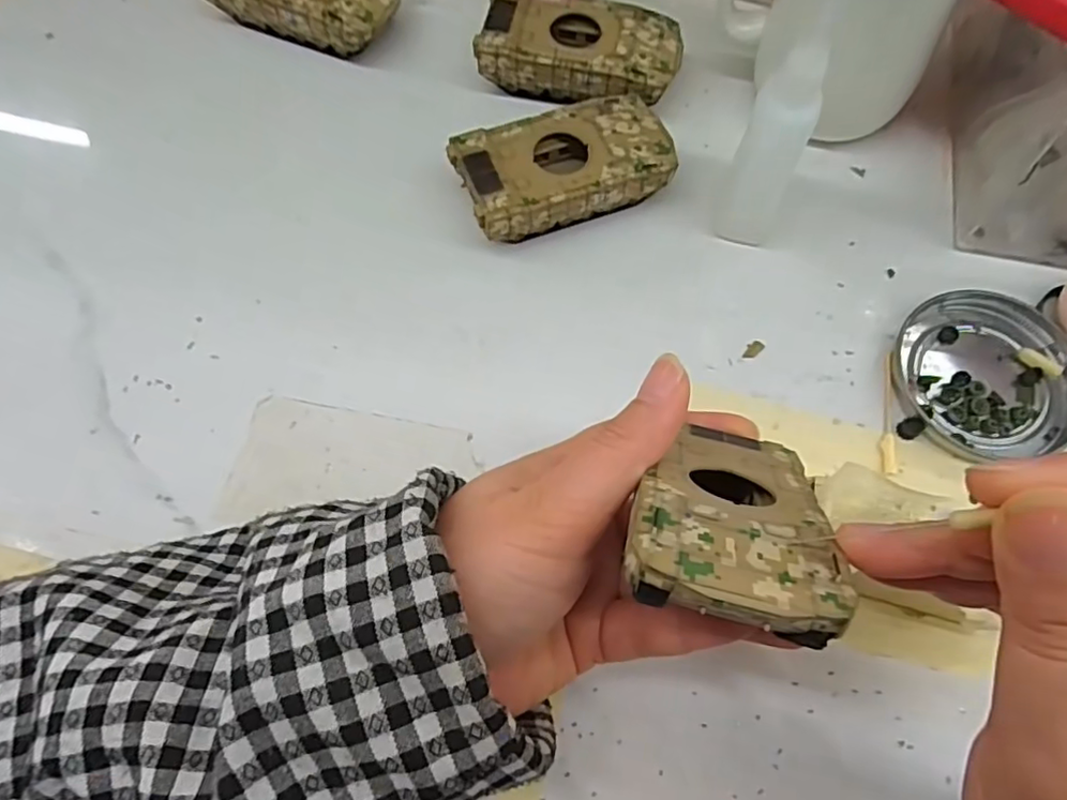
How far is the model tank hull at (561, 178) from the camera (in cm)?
29.4
